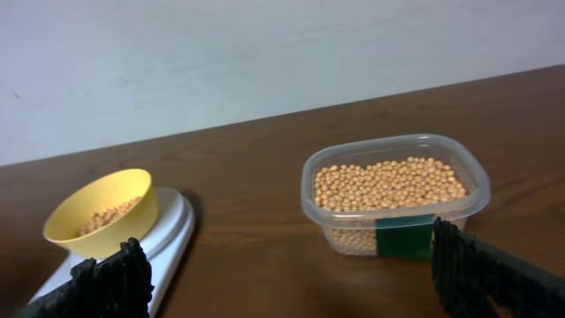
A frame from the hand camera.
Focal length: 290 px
What's the left-right separation from the fingertips to the white scale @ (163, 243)? Tell me briefly.
Estimate: 132 mm to the left.
Please estimate the fingertips' distance from the small pale-yellow bowl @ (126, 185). Answer in a sentence.
It's 355 mm.
Is the gripper going to be short of the white scale even after moving 330 mm in the direction it points? Return a boolean.
False
